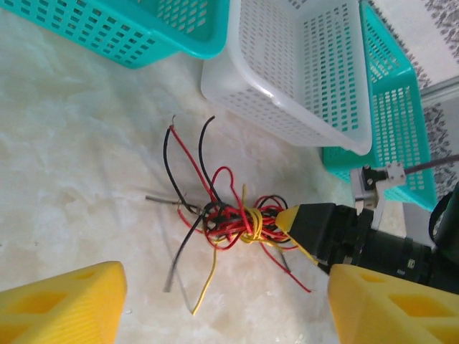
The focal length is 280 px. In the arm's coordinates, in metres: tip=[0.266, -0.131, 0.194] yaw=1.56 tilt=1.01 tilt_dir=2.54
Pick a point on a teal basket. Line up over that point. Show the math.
Teal basket: at (145, 21)
Where the gripper would land: (75, 270)
Offset right in the image ≈ -0.011 m (measured parallel to the ground, though from here the point appears right of the landing spot)
Offset up in the image ≈ 0.161 m
Image right, in the arm's axes = (cos(yaw), sin(yaw)) = (cos(1.56), sin(1.56)) = (0.011, 1.000)
Image up, in the arm's axes = (-sin(yaw), cos(yaw)) = (-1.000, 0.011)
Move = offset right × image right + offset up × image up = -0.011 × (0.011, 1.000) + 0.161 × (-1.000, 0.011) = (-0.161, -0.009) m
New position = tip + move = (0.266, -0.131) + (-0.161, -0.009) = (0.105, -0.140) m
Length of the move = √((-0.161)² + (-0.009)²) = 0.161 m
Lined up before the move (within 0.02 m)? 0.161 ≥ 0.02, so no
